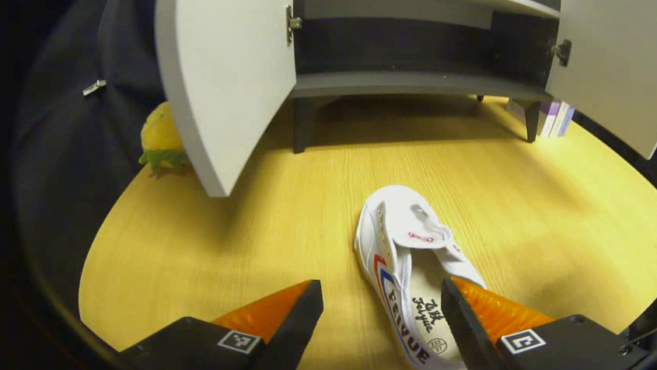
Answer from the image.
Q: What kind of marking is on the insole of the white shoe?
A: Black handwriting-style lettering and a small emblem
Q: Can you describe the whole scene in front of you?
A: A white shoe with colored stripes and lettering lies on a light wood-look surface, between my orange-and-black gripper fingers. Behind it is a dark grey cabinet on short legs with its white doors swung open. Dark fabric hangs on the left near a yellow and green object, and some white and purple items sit behind the cabinet on the right.
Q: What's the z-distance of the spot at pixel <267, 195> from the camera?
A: 32.0 cm
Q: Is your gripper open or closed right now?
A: It's open.
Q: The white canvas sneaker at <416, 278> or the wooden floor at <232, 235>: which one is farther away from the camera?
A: the wooden floor
